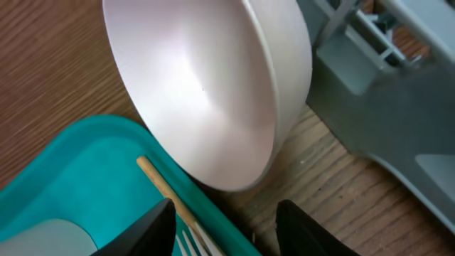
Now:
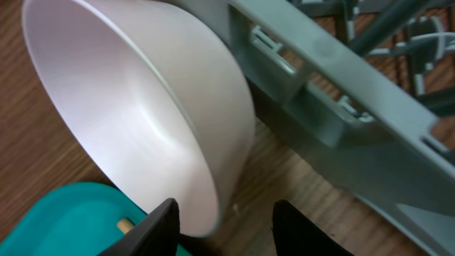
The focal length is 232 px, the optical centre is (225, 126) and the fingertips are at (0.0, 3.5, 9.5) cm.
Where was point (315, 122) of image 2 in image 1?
[346, 69]
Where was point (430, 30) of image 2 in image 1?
out of view
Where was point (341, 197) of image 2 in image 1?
[354, 162]
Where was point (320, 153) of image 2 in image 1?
[344, 112]
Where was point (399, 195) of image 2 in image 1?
[422, 143]
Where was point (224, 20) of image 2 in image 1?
out of view
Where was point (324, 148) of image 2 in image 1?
[350, 98]
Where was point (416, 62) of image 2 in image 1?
out of view
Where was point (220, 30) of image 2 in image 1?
out of view
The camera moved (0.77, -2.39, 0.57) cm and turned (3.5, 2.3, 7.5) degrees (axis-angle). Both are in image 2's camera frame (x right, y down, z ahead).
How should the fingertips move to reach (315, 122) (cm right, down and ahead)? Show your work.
Match in image 1: (346, 69)
Lens distortion: small
With the camera's turn undone = (346, 69) rotated by (-3.5, -2.3, -7.5) degrees = (326, 71)
Parallax in y = 71 - 122 = -51 px
Pixels from centre = 71 - 126 = -55 px
Depth = (focal length * move down - pixels from centre * move ahead) / parallax = (232 * (-2.39) - (-55) * 0.57) / (-51) = (-554.48 - (-31.35)) / (-51) = -523.13 / (-51) = 10.3 cm
Right of the camera = (x - centre x) * depth / focal length = (315 - 225) * 10.3 / 232 = 4.0 cm
Down from the camera = (y - centre y) * depth / focal length = (122 - 126) * 10.3 / 232 = -0.2 cm
Offset = (right, down, depth) - fingertips = (4.0, -0.2, 10.3) - (0.0, 3.5, 9.5) = (4.0, -3.7, 0.8) cm
Between the fingers? no
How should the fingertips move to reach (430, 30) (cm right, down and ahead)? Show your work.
Match in image 1: out of view, so can't triangulate
Depth by eye ~ 12.5 cm
Right of the camera ~ 11.2 cm
Down from the camera ~ -5.2 cm
Offset = (right, down, depth) - fingertips = (11.2, -5.2, 12.5) - (0.0, 3.5, 9.5) = (11.2, -8.7, 3.0) cm
Between the fingers? no
